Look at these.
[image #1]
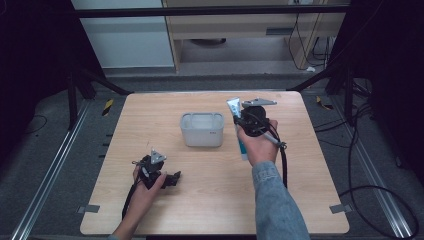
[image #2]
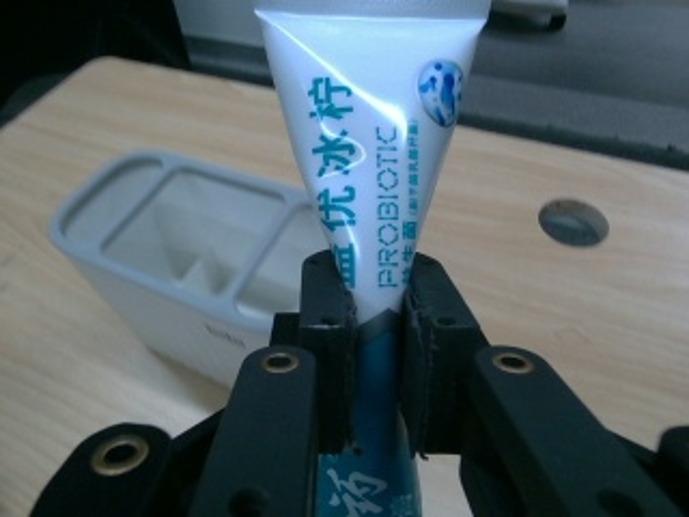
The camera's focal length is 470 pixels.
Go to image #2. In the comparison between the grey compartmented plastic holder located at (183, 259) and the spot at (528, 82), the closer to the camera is the grey compartmented plastic holder located at (183, 259).
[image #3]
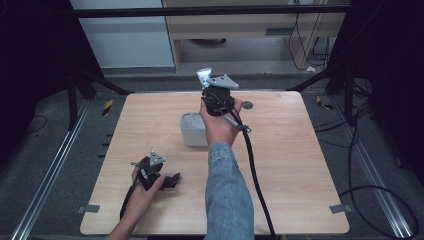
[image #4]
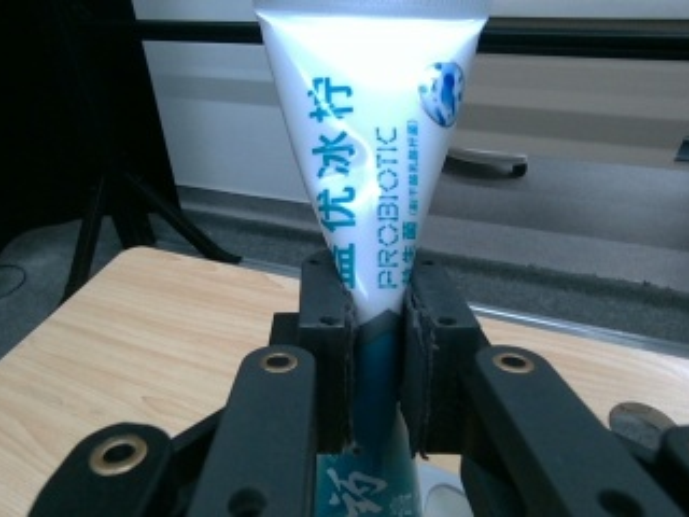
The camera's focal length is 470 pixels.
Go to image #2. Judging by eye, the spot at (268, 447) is 0.054 m from the camera.
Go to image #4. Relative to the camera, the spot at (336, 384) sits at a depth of 0.078 m.
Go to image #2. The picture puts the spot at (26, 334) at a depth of 0.321 m.
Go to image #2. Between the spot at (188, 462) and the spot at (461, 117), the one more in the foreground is the spot at (188, 462).
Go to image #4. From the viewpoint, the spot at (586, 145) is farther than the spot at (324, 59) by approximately 1.141 m.
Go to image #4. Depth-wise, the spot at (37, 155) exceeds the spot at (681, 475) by 1.279 m.
